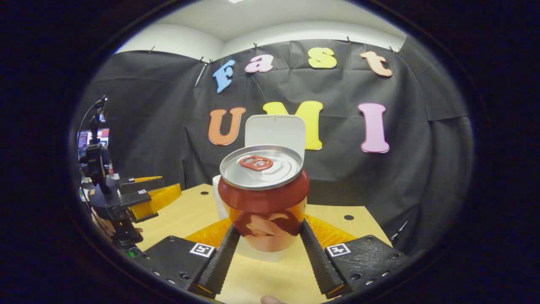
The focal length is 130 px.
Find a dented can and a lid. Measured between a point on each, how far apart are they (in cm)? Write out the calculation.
Dented can: pixel (263, 186), depth ≈ 7.2 cm
Lid: pixel (259, 167), depth ≈ 8.5 cm
Difference across the image ≈ 1.1 cm
Depth difference = 8.5 - 7.2 = 1.3 cm
Total distance = √(difference across the image² + depth difference²) = √(1.1² + 1.3²) = 1.7 cm
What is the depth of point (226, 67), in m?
0.881
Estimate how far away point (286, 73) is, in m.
0.704
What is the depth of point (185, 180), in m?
1.031
